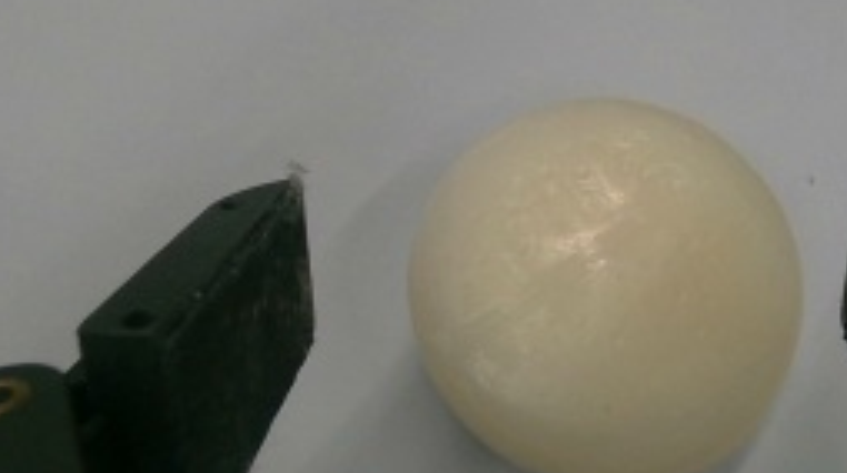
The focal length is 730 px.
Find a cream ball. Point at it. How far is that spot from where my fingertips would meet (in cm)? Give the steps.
Where the fingertips would meet: pixel (565, 228), depth ~ 11.4 cm
Cream ball: pixel (605, 288), depth ~ 11.5 cm
Ahead = object depth - fingertip depth = 11.5 - 11.4 = 0.1 cm
Right of the fingertips ~ 0.6 cm
Down from the fingertips ~ 1.0 cm
Straight-line distance = sqrt(ahead**2 + right**2 + down**2) = sqrt(0.1**2 + 0.6**2 + 1.0**2) = 1.2 cm
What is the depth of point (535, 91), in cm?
17.5
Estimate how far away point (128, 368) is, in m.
0.065
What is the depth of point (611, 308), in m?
0.114
